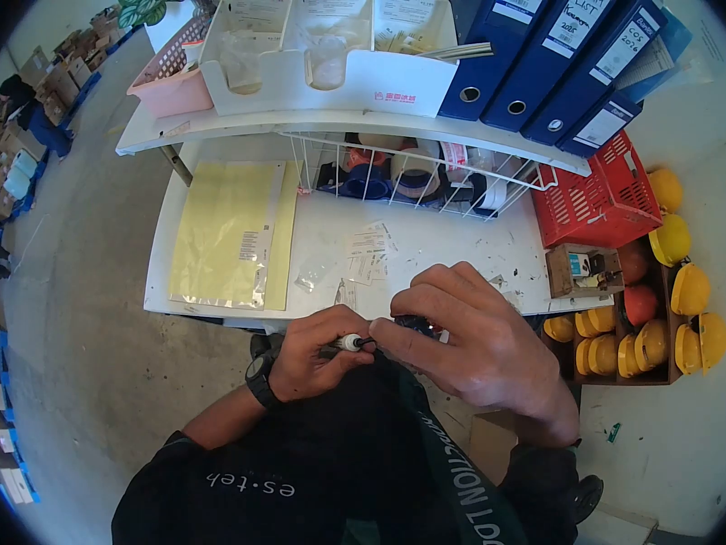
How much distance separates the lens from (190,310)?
0.460 meters

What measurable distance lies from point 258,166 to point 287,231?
168mm

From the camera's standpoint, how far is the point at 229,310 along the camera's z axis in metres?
0.467

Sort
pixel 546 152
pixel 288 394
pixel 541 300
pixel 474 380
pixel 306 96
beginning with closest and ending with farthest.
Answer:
pixel 474 380
pixel 288 394
pixel 306 96
pixel 546 152
pixel 541 300

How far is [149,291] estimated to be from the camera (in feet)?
1.466

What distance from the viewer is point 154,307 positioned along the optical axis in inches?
17.45

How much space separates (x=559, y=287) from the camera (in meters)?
0.517

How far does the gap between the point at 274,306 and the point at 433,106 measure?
0.410 metres

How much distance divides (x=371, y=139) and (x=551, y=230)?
462 millimetres

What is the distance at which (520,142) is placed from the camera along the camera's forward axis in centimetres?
36.0

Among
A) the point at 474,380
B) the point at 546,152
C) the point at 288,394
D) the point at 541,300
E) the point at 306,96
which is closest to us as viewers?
the point at 474,380

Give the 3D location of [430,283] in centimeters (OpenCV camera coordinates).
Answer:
(4.2, 0.7, 17.2)

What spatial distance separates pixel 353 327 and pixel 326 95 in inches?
11.08

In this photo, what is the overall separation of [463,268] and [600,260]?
1.925ft

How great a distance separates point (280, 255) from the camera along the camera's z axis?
1.653 ft

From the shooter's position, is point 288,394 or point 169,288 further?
point 169,288

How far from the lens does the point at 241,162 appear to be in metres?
0.539

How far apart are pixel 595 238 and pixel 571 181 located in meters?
0.133

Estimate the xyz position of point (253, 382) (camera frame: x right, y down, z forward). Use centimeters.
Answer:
(-12.1, 12.1, 27.4)

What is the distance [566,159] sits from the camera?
1.214 ft

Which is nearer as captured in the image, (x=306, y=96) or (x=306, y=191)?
(x=306, y=96)

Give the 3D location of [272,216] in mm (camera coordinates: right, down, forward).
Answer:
(-178, -110, 522)

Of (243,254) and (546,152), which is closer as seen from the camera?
(546,152)
